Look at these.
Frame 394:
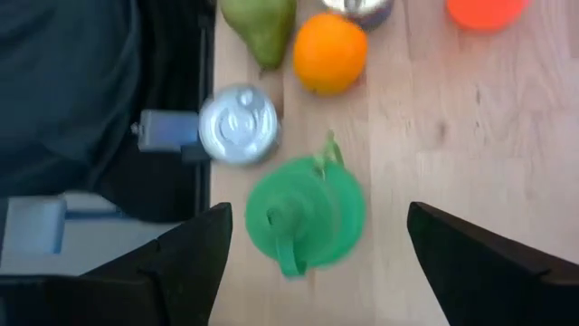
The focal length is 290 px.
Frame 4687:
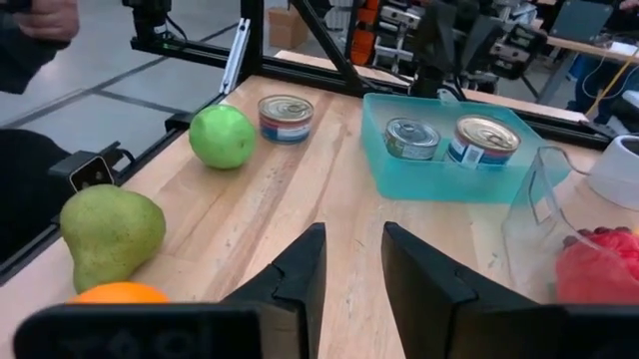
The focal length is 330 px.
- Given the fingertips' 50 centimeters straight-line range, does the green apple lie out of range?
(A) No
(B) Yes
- A
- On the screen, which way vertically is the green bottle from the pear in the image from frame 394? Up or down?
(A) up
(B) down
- B
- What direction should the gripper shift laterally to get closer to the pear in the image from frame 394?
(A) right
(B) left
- B
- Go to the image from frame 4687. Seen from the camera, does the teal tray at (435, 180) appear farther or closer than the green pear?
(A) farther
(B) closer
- A
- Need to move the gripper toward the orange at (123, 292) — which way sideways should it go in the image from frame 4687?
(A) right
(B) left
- B
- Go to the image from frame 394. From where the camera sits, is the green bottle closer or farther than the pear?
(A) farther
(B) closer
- B
